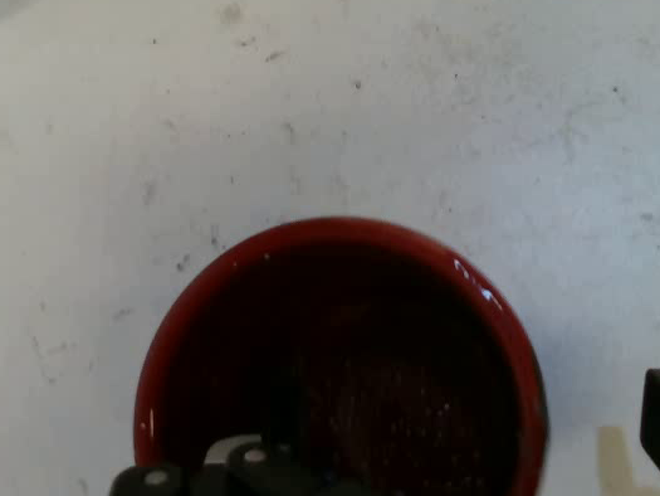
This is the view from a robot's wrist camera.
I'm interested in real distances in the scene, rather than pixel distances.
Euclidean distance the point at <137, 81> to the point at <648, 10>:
192mm.
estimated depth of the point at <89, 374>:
289mm.
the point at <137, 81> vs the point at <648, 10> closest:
The point at <648, 10>.
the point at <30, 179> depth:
313mm.
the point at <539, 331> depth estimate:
251mm.
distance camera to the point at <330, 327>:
253mm.
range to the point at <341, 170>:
280mm.
